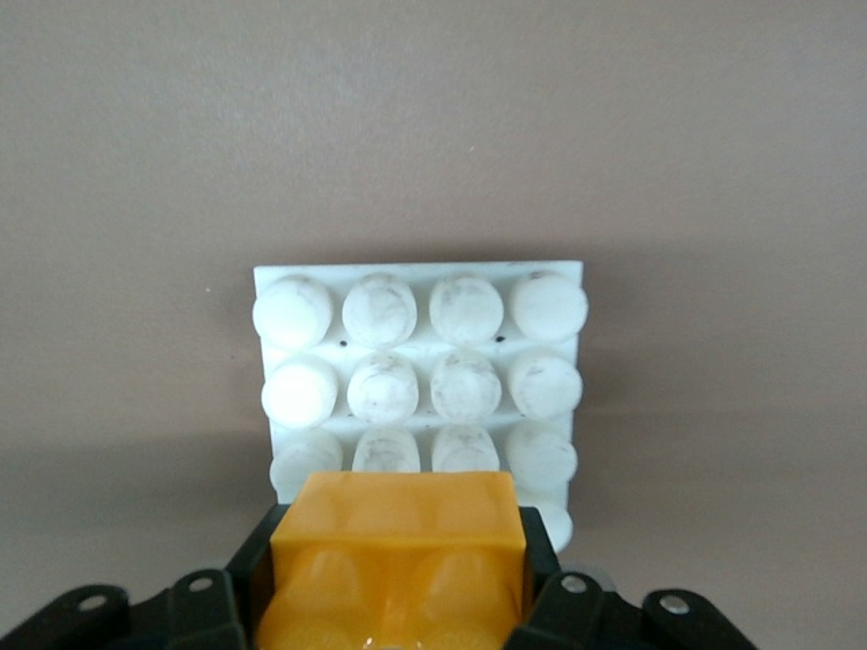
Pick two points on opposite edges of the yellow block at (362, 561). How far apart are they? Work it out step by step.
Real size ≈ 6.0 cm
Edges: (272, 561), (527, 561)
Size in the image = 527 − 272 = 255 px
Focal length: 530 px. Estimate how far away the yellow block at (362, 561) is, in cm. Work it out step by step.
Depth = focal length × real size ÷ size in the image = 530 × 6.0 ÷ 255 = 12.5 cm
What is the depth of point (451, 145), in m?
0.187
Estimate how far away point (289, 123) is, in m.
0.181
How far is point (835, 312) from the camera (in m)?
0.215
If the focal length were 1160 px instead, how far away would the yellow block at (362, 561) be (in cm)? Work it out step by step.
Depth = focal length × real size ÷ size in the image = 1160 × 6.0 ÷ 255 = 27.3 cm
